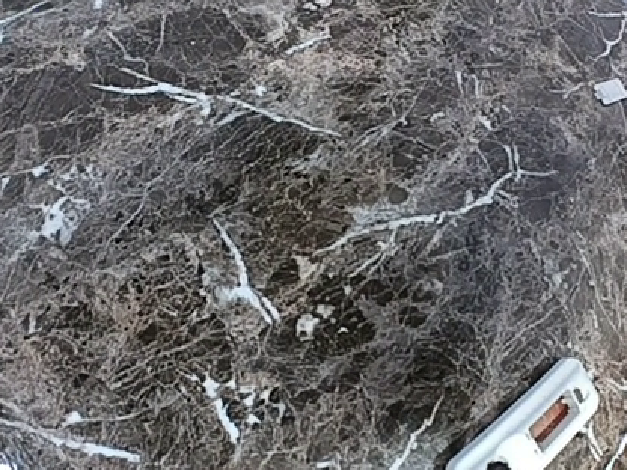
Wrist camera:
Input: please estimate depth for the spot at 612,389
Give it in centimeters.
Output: 35.0 cm
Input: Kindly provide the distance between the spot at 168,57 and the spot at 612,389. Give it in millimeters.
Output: 416 mm
